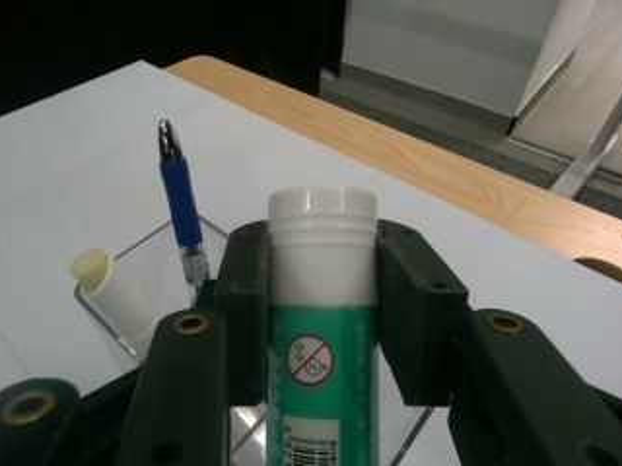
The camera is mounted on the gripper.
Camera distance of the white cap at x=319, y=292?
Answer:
8.7 centimeters
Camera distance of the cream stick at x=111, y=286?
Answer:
11.5 centimeters
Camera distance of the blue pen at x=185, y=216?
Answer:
17.7 centimeters
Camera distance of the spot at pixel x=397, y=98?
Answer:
176.3 centimeters
